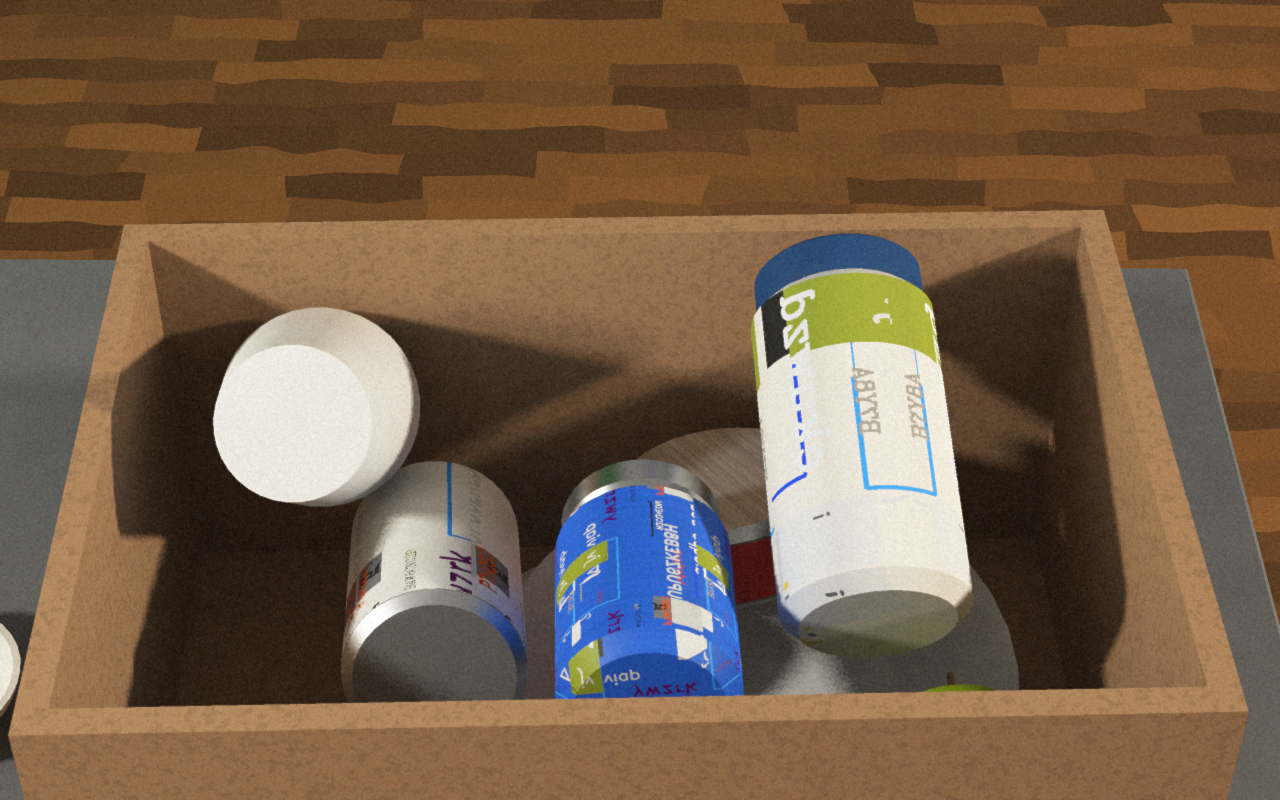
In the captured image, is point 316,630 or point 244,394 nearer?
point 244,394

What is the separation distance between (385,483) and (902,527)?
0.228 m

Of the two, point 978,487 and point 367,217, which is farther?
point 367,217

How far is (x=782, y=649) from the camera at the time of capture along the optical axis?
3.096 ft

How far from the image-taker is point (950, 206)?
2755 millimetres

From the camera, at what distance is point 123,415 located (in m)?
0.869

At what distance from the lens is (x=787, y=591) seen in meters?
0.822

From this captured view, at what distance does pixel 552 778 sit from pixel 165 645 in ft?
0.821

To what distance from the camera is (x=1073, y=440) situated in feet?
3.123

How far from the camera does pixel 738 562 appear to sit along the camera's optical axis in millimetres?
890

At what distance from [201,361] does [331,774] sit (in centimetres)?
26.3

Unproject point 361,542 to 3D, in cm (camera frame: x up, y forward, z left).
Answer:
(-5.4, 91.0, 10.5)

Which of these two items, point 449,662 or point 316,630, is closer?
point 449,662

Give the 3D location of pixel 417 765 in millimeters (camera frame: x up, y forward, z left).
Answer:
(-113, 748, 69)

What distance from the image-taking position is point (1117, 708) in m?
0.743

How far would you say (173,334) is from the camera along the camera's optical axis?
0.953 m

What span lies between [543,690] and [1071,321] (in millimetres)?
253
